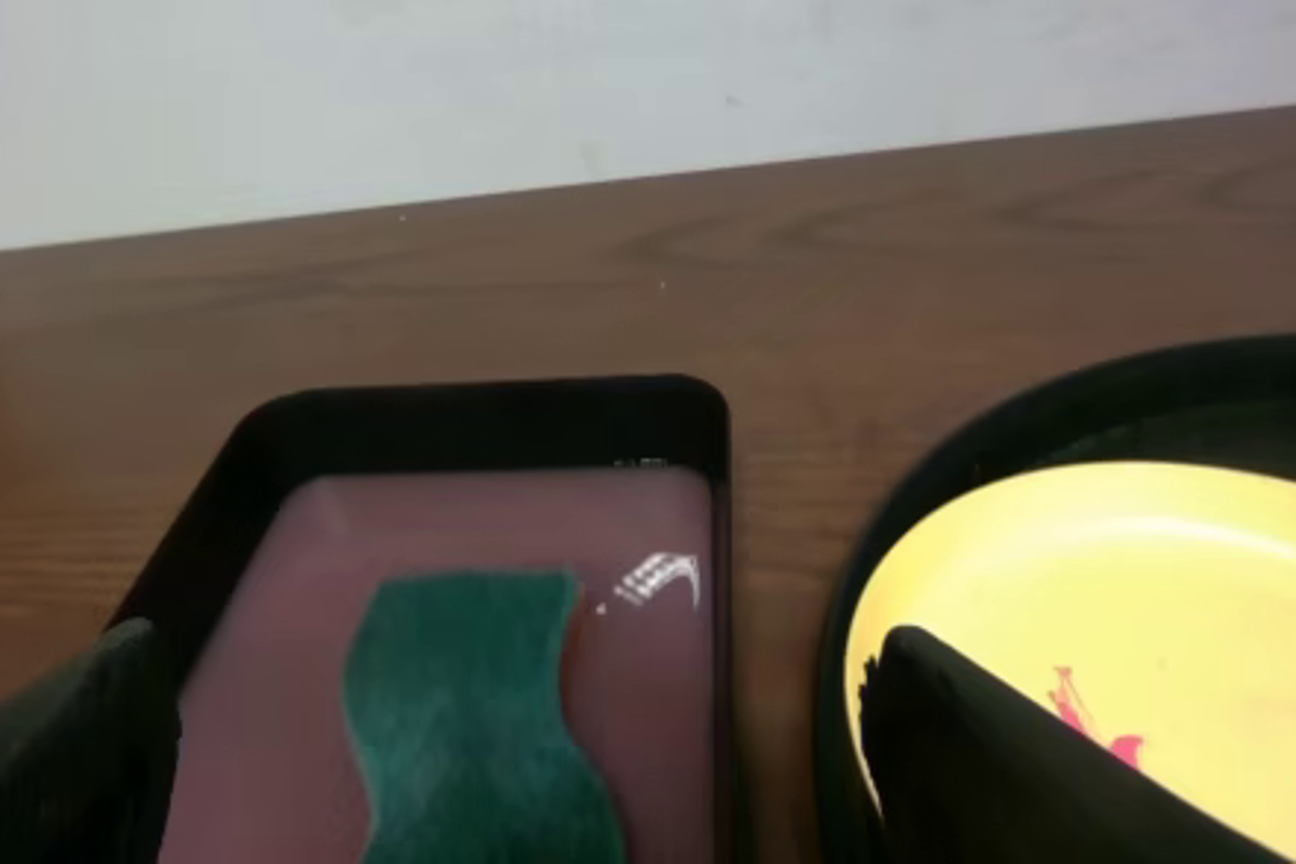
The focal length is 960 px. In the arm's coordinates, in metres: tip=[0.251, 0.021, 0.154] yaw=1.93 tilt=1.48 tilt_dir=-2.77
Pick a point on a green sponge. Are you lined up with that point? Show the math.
Green sponge: pixel (486, 789)
Spot straight below the gripper: below the image
Gap right in the image ≈ -0.030 m
Gap up in the image ≈ 0.080 m
Image right, in the arm's axes = (cos(yaw), sin(yaw)) = (cos(1.93), sin(1.93)) = (-0.352, 0.936)
Image up, in the arm's axes = (-sin(yaw), cos(yaw)) = (-0.936, -0.352)
Move = gap right * image right + gap up * image up = -0.030 * (-0.352, 0.936) + 0.080 * (-0.936, -0.352) = (-0.064, -0.056) m
Target = tip + move = (0.251, 0.021) + (-0.064, -0.056) = (0.187, -0.035) m
Distance to move = sqrt((-0.064)^2 + (-0.056)^2) = 0.085 m
Lined up (within 0.02 m)? 0.085 >= 0.02, so no
